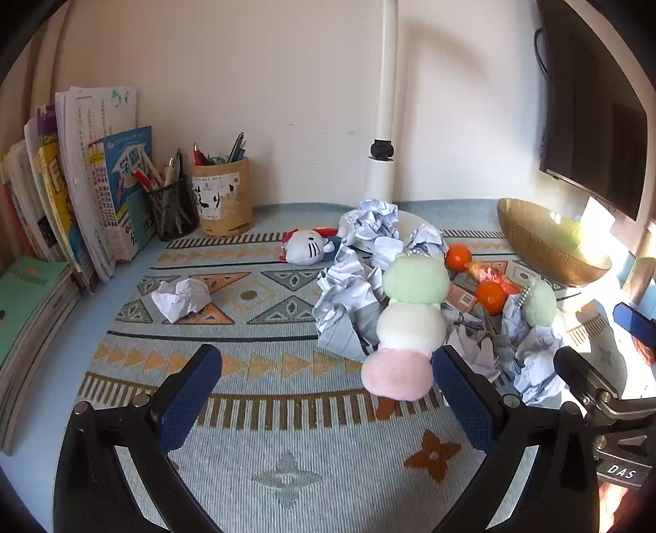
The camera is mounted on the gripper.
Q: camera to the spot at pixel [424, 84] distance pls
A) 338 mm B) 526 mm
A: A)
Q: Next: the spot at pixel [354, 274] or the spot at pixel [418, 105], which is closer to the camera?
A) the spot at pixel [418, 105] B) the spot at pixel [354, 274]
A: B)
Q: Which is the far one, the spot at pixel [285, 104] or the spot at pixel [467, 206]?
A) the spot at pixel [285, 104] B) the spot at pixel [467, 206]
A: B)
